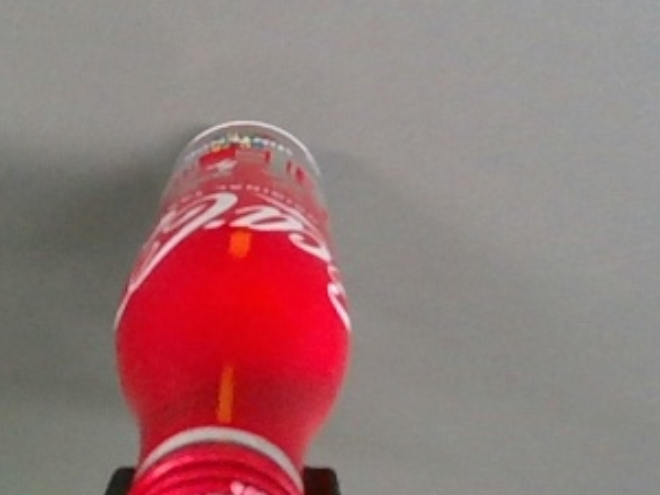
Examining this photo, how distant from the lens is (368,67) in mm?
313

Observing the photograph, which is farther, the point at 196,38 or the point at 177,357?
the point at 196,38

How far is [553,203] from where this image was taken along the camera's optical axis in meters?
0.34

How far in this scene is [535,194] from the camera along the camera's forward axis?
1.109 ft

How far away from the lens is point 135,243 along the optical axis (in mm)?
326

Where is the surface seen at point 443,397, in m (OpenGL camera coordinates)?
(0.047, -0.063, -0.366)

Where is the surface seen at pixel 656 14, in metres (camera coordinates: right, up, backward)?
(0.120, 0.086, -0.318)

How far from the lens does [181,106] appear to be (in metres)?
0.31

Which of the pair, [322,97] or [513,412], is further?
[513,412]

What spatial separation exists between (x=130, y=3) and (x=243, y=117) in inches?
2.26

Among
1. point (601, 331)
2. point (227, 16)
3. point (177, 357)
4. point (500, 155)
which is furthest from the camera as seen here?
point (601, 331)

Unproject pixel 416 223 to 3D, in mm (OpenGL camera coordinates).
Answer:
(33, 10, -337)

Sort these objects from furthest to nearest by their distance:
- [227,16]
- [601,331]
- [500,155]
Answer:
1. [601,331]
2. [500,155]
3. [227,16]

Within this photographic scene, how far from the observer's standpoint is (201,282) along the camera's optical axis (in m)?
0.17

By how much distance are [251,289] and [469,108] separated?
18.2 centimetres

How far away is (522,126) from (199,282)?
0.647 ft

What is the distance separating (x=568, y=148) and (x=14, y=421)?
25.0cm

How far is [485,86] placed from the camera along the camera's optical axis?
0.32 meters

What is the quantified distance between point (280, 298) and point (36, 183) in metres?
0.18

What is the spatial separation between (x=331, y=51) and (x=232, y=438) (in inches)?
8.15

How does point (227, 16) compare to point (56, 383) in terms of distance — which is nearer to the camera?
point (227, 16)

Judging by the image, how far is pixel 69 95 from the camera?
0.30 metres

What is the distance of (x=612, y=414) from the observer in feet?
1.24
